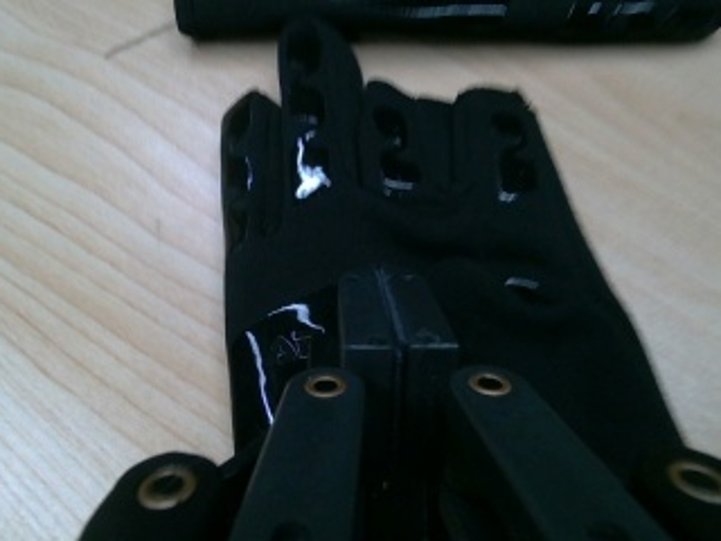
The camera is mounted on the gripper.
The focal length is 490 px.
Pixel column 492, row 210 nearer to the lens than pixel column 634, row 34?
yep
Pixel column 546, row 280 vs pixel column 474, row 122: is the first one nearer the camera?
yep
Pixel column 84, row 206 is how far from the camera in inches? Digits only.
5.5
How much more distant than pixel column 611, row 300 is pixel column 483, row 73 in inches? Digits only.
2.6
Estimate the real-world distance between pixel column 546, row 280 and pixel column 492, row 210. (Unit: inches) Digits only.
0.8
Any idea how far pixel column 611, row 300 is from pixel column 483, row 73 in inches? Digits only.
4.0
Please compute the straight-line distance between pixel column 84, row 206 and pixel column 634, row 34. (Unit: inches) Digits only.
7.6
